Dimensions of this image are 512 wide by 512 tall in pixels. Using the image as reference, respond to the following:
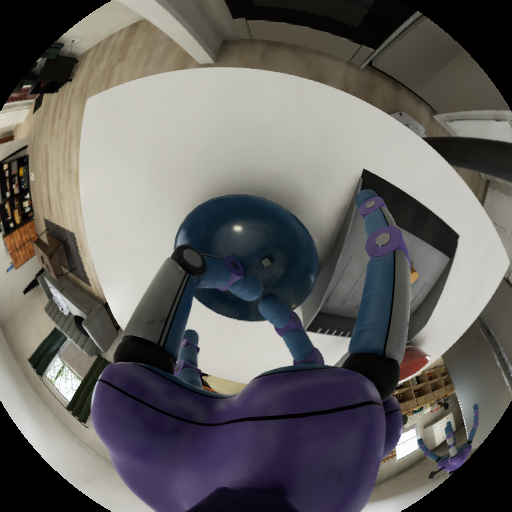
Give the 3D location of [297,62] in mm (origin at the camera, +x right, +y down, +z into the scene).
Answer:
(254, -1182, 589)

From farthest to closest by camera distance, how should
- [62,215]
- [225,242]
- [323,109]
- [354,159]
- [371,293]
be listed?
[62,215] → [225,242] → [354,159] → [323,109] → [371,293]

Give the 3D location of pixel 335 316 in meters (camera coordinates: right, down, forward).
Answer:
(0.130, 0.099, 0.258)

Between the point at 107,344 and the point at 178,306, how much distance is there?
11.198ft

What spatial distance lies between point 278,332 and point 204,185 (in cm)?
17.9

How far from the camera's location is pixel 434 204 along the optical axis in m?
0.152

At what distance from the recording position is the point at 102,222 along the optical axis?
24.0 centimetres

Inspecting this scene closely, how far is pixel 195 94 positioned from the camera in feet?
0.449

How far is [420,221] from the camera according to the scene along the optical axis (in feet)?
0.542

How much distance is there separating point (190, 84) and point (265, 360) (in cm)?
51.6

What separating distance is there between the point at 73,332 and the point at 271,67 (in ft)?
13.894

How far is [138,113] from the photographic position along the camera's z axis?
0.482 ft

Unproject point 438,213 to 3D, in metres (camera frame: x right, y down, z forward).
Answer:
(0.268, -0.063, 0.155)

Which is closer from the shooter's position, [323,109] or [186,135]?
[323,109]

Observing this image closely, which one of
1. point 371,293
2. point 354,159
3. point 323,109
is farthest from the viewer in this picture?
point 354,159

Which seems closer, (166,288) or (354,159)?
(166,288)

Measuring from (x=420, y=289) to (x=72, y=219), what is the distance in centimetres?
299.9

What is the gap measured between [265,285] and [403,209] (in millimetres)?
210

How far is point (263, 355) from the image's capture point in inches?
13.89

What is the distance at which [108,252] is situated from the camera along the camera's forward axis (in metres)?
0.273

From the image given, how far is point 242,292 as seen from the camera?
5.29 inches

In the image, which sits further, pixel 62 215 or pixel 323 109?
pixel 62 215

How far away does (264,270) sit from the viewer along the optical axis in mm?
230
